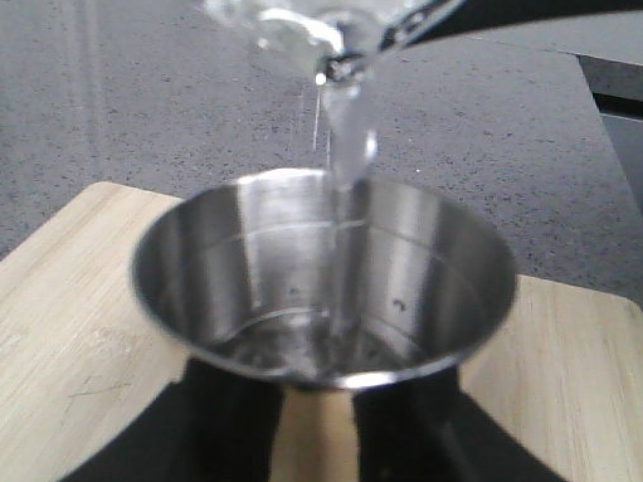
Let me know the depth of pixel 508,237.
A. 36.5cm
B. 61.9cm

A

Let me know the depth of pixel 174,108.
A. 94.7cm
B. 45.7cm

B

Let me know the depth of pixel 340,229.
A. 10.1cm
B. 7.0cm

A

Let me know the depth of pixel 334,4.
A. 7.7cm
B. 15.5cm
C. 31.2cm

A

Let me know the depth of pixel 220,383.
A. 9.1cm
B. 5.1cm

A

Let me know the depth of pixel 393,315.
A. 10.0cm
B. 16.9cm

A

